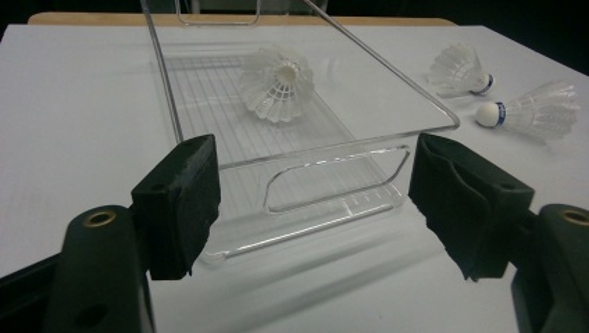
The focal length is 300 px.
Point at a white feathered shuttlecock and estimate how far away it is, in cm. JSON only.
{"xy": [459, 78], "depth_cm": 37.9}
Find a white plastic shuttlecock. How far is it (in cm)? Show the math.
Position in the image: (277, 75)
Endpoints: (239, 83), (313, 83)
Size in pixels = 313 - 239 = 74 px
Physical size ≈ 7.0 cm
Distance = focal length · physical size / size in pixels = 300 · 7.0 / 74 = 28.4 cm
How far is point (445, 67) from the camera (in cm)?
38.6
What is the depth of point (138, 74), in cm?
29.8
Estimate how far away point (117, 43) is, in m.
0.334
